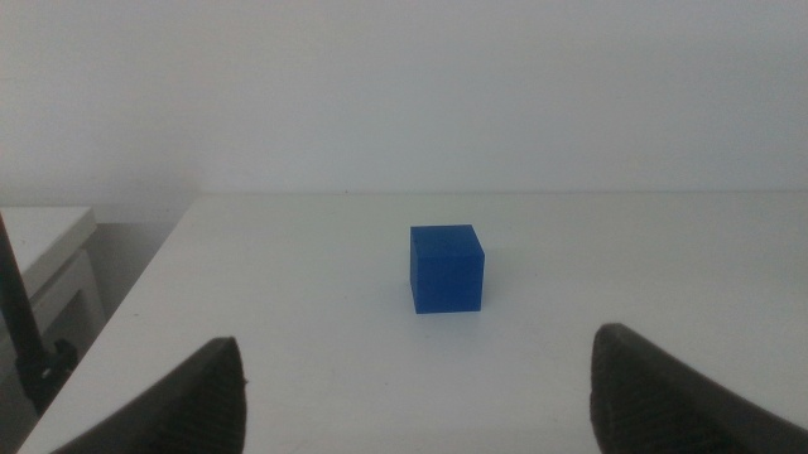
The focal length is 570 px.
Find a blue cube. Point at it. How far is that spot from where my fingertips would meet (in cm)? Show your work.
Where the fingertips would meet: pixel (428, 367), depth ≈ 11.9 cm
Blue cube: pixel (447, 267), depth ≈ 41.6 cm
Forward = object depth − fingertip depth = 41.6 − 11.9 = 29.7 cm
Right of the fingertips ≈ 2.4 cm
Down from the fingertips ≈ -0.1 cm
Distance = √(forward² + right² + down²) = √(29.7² + 2.4² + (-0.1)²) = 29.8 cm
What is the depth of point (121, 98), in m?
0.60
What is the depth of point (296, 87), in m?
0.60
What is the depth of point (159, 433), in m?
0.08
